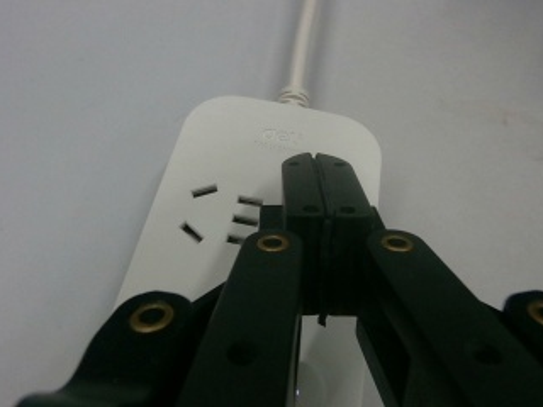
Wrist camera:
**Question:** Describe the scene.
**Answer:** A white power strip with a white cord lies on a plain, pale surface. A black gripper with brass-coloured rings at its joints reaches over it, covering part of the sockets.

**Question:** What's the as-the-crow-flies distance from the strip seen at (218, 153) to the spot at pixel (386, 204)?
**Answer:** 72 mm

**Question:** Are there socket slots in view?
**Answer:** Yes, several dark socket slots are in view.

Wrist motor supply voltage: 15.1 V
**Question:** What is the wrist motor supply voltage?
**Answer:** The wrist motor supply voltage is 15.1 V.

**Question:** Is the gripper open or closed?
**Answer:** It looks closed.

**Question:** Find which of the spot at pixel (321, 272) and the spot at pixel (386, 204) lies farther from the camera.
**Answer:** the spot at pixel (386, 204)

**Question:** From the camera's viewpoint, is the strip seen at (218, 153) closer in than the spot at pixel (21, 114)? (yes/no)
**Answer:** yes

